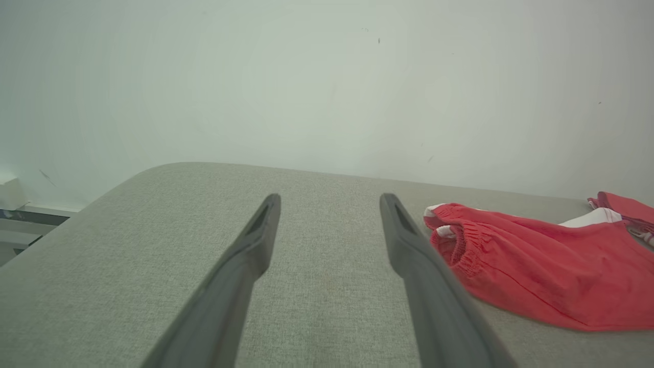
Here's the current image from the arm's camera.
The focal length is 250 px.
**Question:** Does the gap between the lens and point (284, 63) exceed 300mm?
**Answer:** Yes

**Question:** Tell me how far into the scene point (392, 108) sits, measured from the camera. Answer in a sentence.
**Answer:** I'd estimate 572mm.

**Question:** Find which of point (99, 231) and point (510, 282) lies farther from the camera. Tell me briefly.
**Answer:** point (99, 231)

